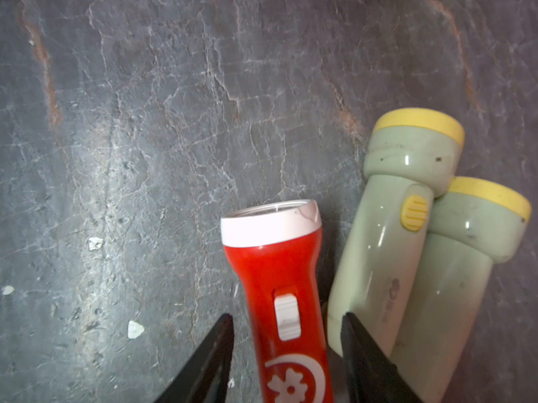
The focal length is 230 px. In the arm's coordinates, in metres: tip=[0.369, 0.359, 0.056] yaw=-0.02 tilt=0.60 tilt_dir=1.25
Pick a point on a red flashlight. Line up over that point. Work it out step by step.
Red flashlight: pixel (275, 272)
Going straight down, the gripper lands at: (282, 324)
Gap right in the image: about -0.004 m
Gap up in the image: about 0.022 m
Image right, in the arm's axes = (cos(yaw), sin(yaw)) = (cos(-0.02), sin(-0.02)) = (1.000, -0.020)
Image up, in the arm's axes = (-sin(yaw), cos(yaw)) = (0.020, 1.000)
Move = gap right * image right + gap up * image up = -0.004 * (1.000, -0.020) + 0.022 * (0.020, 1.000) = (-0.004, 0.022) m
Target = tip + move = (0.369, 0.359) + (-0.004, 0.022) = (0.365, 0.381) m
Distance to move = sqrt((-0.004)^2 + 0.022^2) = 0.022 m
Lined up to begin with (within 0.02 m)? 0.022 >= 0.02, so no
